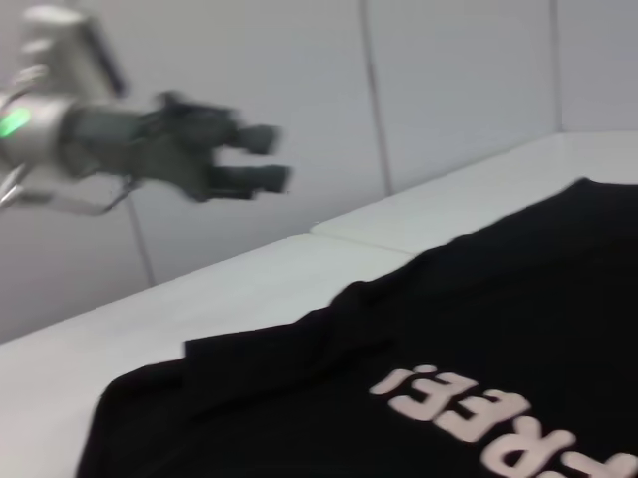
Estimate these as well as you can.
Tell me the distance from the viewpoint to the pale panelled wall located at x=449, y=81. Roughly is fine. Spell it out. one hundred two centimetres
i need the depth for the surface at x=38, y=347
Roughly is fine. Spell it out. sixty-six centimetres
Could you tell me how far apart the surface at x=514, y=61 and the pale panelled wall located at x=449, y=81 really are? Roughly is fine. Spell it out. fourteen centimetres
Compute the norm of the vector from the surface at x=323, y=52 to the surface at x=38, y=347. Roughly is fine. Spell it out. fifty-six centimetres
